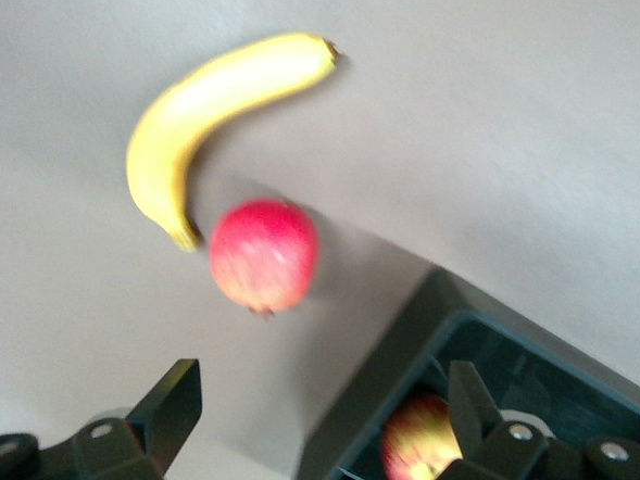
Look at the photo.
If the apple and the red pomegranate exchange spots in this image, where does the red pomegranate sit relative to the apple, right or left?
right

If the apple should be pushed away from the red pomegranate, do the fingers go on its left or right side in the camera image?
left

Sorting detections by x descending, would the whole banana come after or before an object sitting exactly at the image centre?
after

Treating the picture as a map oriented with north at the top, which is further south: the red pomegranate or the apple?
the apple

If the whole banana were pushed a little toward the right edge of the frame, would it get farther from the centre?
no

If the photo were rotated 90 degrees clockwise, which would be further right: the whole banana or the red pomegranate?
the whole banana

